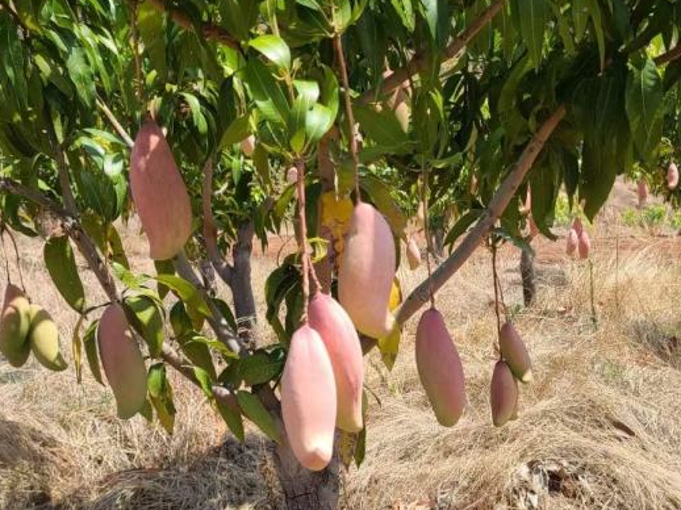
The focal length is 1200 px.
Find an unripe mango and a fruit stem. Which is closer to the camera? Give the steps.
Unripe mango: at (309, 398), depth ≈ 112.2 cm
Fruit stem: at (347, 107), depth ≈ 124.2 cm
Depths: 112.2 < 124.2
Closer to the camera: unripe mango
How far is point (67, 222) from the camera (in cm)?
181.5
